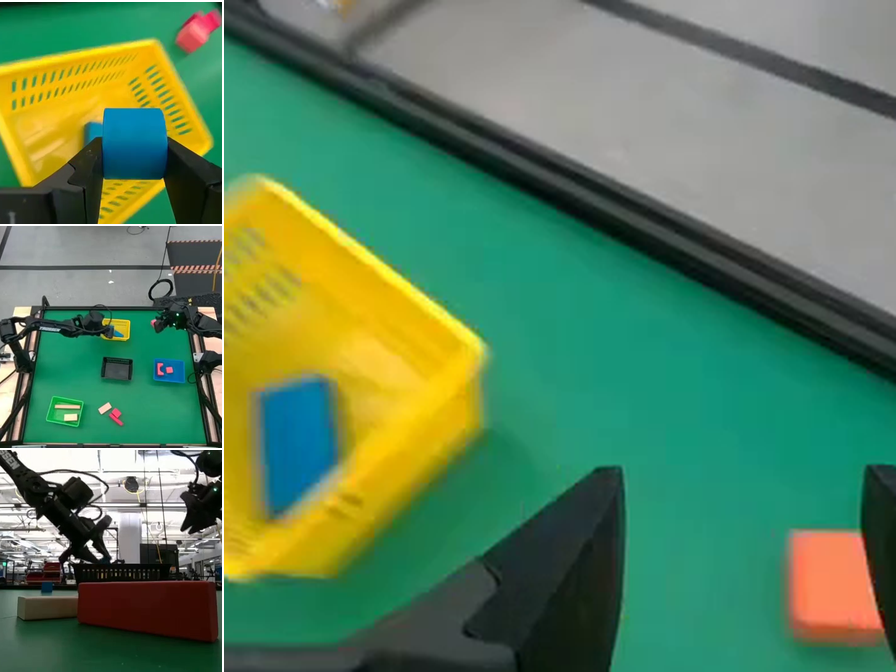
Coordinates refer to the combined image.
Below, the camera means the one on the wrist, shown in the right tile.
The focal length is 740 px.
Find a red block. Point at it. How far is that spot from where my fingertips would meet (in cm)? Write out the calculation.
Where the fingertips would meet: pixel (740, 496), depth: about 10.9 cm
Red block: pixel (833, 586), depth: about 24.3 cm
Ahead = object depth - fingertip depth = 24.3 - 10.9 = 13.4 cm
Right of the fingertips: about 4.4 cm
Down from the fingertips: about 5.3 cm
Straight-line distance = sqrt(ahead^2 + right^2 + down^2) = sqrt(13.4^2 + 4.4^2 + 5.3^2) = 15.1 cm
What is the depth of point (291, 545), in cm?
24.6
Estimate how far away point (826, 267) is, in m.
1.38
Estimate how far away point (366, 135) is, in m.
0.42
